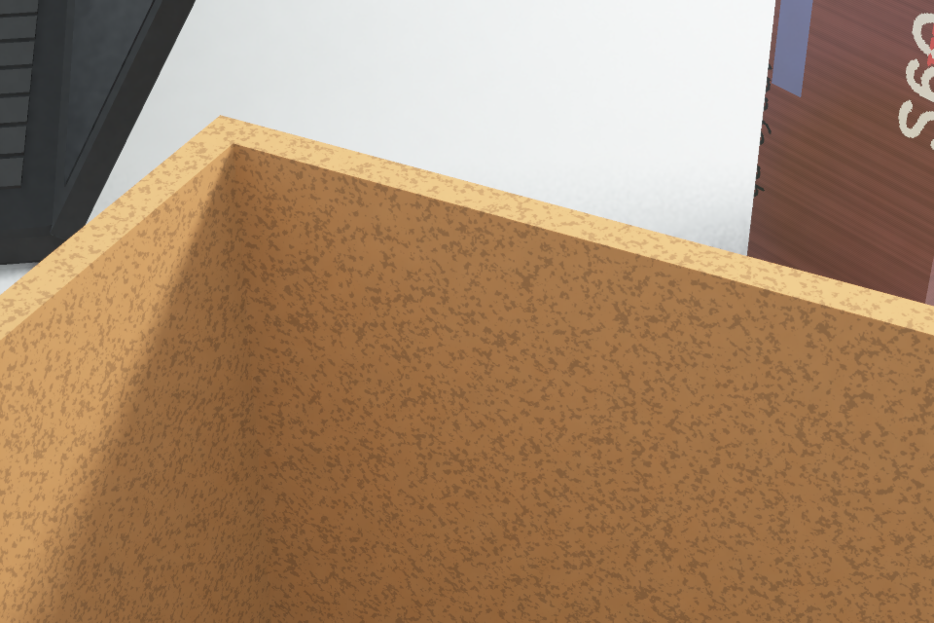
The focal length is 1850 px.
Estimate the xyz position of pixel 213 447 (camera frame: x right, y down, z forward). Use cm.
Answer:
(-3.8, 2.1, 28.1)

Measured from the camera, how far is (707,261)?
9.40 inches

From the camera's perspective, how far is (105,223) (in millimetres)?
245

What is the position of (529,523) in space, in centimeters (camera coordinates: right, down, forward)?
(0.9, 3.1, 27.6)

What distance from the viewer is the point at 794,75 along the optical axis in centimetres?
43.4

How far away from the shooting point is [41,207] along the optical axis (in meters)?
0.541

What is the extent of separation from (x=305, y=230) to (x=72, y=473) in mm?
48

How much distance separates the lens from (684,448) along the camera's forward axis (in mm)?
254

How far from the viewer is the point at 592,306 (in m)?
0.248

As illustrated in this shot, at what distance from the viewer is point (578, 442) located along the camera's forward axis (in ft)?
0.861

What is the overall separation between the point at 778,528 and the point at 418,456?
0.185 ft

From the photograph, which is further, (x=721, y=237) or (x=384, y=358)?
(x=721, y=237)

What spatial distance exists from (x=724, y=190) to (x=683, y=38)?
10.1 cm

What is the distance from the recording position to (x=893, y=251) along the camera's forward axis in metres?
0.431

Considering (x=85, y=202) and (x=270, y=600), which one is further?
(x=85, y=202)

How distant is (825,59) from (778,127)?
0.025m

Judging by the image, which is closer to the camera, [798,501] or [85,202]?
[798,501]

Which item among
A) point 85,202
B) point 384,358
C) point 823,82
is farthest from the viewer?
point 85,202

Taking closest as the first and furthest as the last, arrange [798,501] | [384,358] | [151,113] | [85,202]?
[798,501] < [384,358] < [85,202] < [151,113]

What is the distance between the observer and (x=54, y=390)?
0.781 feet

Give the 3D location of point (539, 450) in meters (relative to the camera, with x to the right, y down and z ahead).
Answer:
(0.010, 0.020, 0.267)

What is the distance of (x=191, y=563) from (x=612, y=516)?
66 millimetres
